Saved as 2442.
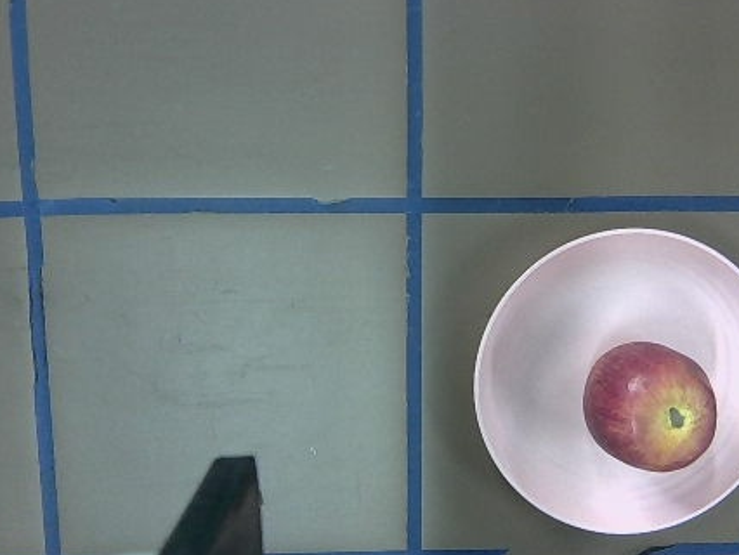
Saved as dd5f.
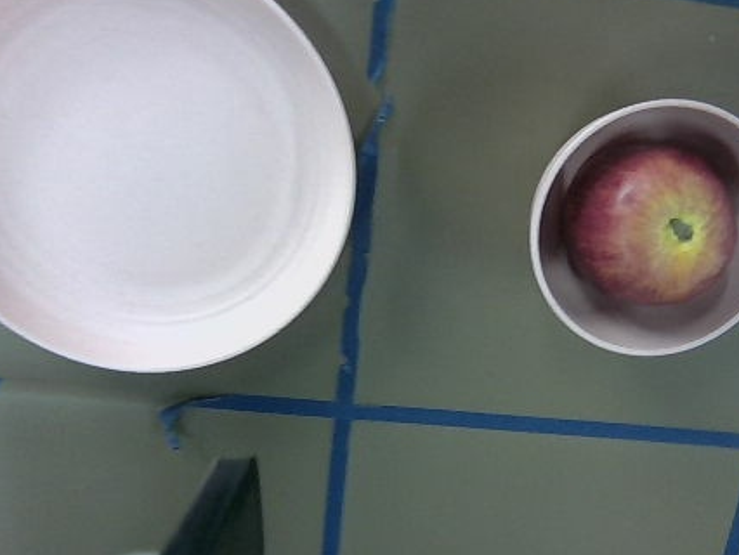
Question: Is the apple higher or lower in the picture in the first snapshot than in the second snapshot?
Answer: Lower.

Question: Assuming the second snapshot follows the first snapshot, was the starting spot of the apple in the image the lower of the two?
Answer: Yes.

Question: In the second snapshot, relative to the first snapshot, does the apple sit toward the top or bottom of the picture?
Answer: Top.

